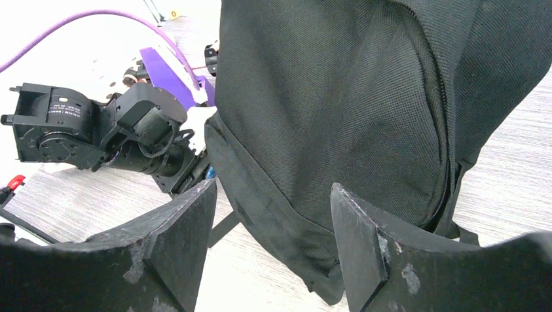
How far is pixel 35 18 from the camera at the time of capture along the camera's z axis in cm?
68.0

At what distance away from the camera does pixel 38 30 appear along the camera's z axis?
2.266 feet

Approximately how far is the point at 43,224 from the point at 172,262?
69.1cm

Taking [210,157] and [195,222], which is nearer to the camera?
[195,222]

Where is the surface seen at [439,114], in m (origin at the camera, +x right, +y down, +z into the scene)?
(0.077, -0.020, 0.133)

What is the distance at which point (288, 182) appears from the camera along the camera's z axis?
252 millimetres

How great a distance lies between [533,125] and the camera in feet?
1.483

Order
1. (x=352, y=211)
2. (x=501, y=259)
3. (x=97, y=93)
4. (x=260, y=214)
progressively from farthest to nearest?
(x=97, y=93)
(x=260, y=214)
(x=352, y=211)
(x=501, y=259)

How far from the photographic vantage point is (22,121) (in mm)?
268

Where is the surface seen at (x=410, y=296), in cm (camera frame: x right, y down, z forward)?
(3.0, 3.2, 6.3)

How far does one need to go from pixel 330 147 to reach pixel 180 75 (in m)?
0.433

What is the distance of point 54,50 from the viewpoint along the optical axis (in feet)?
2.396

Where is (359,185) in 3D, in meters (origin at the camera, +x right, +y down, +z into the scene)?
(0.057, 0.020, 0.193)

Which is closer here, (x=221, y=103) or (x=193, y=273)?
(x=193, y=273)

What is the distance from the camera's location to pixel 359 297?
9.7cm

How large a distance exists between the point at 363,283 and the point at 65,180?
75.3 centimetres

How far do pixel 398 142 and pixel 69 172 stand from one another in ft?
2.451

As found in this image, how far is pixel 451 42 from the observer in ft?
0.394

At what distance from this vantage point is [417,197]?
0.175m

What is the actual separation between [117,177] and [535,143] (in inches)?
30.32

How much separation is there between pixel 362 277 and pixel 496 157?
47.2cm

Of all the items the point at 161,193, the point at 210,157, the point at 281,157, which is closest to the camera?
the point at 281,157

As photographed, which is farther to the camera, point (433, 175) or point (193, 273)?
point (433, 175)
